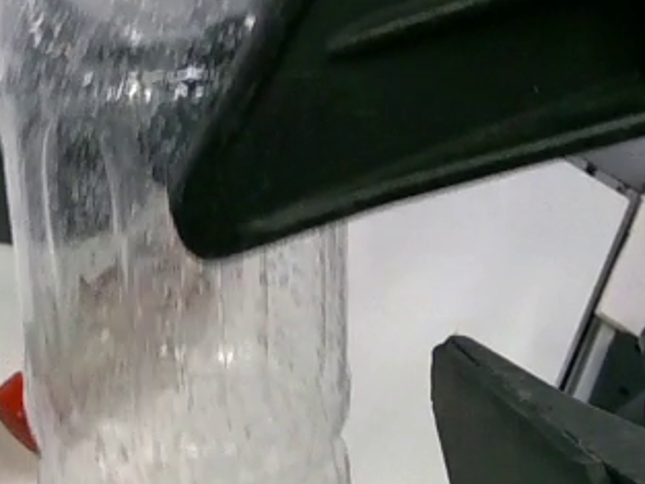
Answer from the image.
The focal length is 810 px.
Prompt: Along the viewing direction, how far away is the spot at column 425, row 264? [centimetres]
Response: 54.8 centimetres

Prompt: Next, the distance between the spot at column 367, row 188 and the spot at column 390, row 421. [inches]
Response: 14.2 inches

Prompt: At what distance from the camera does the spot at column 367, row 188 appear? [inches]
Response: 4.7 inches

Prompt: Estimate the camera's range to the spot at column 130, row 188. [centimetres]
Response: 11.5 centimetres

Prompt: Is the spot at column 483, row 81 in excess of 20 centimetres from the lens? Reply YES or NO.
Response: NO

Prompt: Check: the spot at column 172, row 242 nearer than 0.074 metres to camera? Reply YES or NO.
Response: NO

